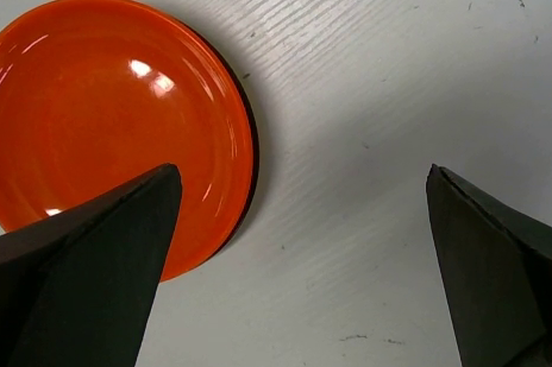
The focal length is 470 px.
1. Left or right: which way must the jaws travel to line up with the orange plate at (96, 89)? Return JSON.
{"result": "left"}
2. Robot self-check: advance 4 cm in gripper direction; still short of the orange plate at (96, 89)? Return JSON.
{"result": true}
